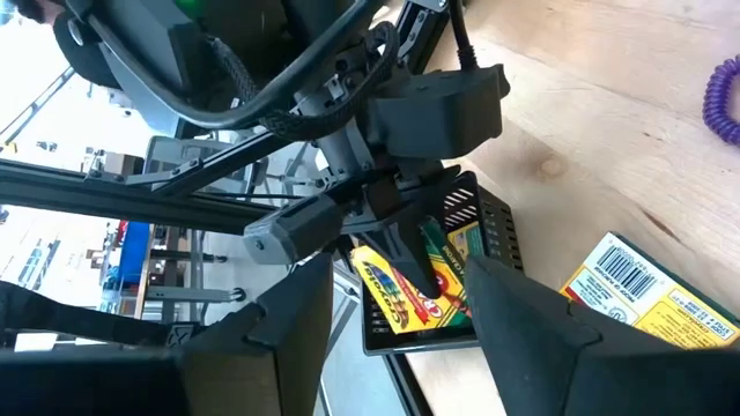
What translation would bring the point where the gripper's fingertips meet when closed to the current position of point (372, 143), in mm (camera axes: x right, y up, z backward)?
(-8, 52, -95)

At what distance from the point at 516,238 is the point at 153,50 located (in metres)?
0.248

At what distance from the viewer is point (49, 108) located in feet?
12.068

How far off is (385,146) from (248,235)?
0.086 m

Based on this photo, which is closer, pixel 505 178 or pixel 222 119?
pixel 222 119

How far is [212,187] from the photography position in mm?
476

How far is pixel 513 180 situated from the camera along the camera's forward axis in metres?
0.291

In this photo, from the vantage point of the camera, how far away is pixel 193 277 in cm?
394.2

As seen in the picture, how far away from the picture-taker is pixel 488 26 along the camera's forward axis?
1.123ft

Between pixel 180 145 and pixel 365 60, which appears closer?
pixel 365 60

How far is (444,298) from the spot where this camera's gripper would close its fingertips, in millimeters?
155

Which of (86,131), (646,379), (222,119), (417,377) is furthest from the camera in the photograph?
(86,131)

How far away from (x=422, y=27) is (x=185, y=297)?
12.414 ft

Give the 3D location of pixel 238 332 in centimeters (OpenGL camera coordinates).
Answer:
(-2.2, -2.1, -6.3)

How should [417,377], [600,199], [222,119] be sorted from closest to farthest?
[222,119] < [600,199] < [417,377]

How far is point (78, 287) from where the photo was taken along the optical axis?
3.903 m

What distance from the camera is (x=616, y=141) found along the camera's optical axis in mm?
229

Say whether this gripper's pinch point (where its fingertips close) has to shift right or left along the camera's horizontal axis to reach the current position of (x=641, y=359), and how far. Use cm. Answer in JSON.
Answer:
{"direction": "right", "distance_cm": 2.5}

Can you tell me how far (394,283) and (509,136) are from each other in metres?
0.148

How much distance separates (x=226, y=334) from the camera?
6.2cm

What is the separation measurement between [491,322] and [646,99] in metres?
0.207

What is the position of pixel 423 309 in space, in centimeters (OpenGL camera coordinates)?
(4.0, -7.4, -26.9)

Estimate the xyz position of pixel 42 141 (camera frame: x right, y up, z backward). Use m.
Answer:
(-3.282, 0.647, -3.754)

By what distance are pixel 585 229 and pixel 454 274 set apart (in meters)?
0.087

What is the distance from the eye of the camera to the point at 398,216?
224 millimetres

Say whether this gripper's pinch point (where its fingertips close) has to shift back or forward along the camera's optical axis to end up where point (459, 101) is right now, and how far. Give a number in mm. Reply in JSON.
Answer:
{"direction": "forward", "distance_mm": 60}
